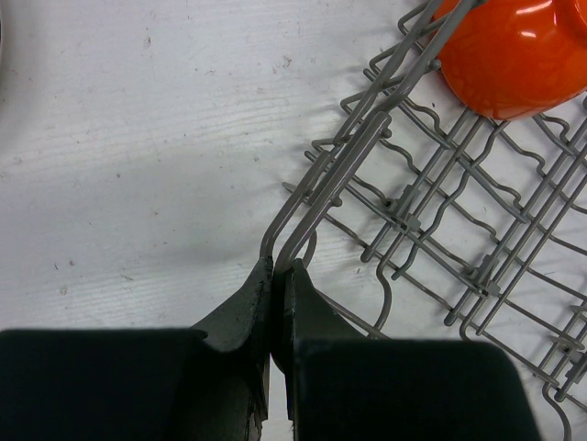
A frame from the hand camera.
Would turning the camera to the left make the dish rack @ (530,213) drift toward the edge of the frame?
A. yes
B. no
A
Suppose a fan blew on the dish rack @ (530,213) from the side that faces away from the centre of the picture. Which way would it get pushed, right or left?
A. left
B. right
A
